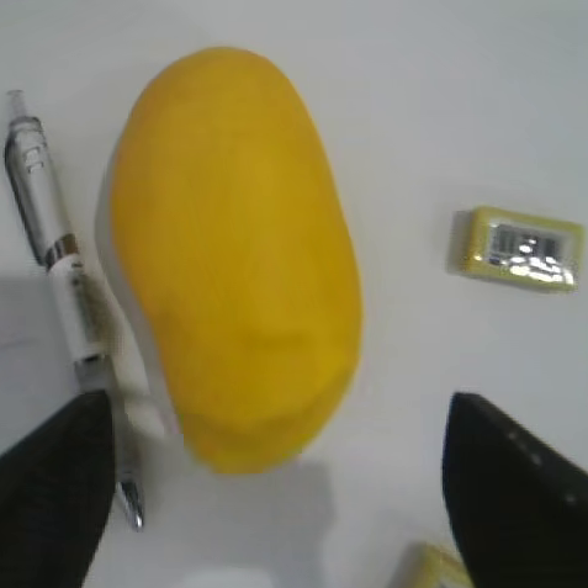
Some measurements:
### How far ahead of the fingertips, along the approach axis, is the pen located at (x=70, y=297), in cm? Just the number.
7.5

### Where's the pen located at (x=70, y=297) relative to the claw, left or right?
left

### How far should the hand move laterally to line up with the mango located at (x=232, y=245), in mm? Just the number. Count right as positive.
-10

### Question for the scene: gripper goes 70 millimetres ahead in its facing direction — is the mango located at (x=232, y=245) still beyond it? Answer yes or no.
no

